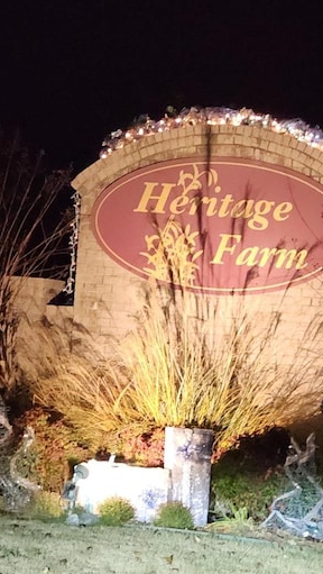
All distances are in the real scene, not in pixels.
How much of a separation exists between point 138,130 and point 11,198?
1974 millimetres

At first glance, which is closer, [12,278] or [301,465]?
[301,465]

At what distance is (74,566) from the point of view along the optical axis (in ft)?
33.5

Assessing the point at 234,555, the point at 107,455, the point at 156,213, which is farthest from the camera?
the point at 156,213

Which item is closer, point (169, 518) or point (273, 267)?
point (169, 518)

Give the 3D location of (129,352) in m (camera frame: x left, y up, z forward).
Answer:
(0.41, -0.83, 15.79)

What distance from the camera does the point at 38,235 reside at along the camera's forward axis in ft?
59.7

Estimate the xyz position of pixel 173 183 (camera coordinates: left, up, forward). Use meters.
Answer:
(-0.16, 1.39, 16.38)

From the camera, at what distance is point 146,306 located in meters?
16.3

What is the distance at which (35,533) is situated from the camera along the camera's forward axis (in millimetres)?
11672

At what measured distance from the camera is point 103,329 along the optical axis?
16553mm

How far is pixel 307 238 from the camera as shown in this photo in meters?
15.7

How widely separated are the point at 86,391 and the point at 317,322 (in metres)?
3.04

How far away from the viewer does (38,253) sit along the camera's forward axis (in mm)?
17582

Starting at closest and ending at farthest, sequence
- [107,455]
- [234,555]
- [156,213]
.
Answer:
[234,555], [107,455], [156,213]

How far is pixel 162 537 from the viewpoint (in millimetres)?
11859

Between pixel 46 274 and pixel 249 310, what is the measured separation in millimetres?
4556

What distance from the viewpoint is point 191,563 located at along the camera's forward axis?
1067 cm

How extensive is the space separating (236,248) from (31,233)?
2781mm

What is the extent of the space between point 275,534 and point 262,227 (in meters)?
4.90

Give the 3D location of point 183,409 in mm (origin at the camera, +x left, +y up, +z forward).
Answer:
(-256, -1399, 14180)

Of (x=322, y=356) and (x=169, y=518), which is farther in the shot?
(x=322, y=356)

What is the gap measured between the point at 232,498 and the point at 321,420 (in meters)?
2.33
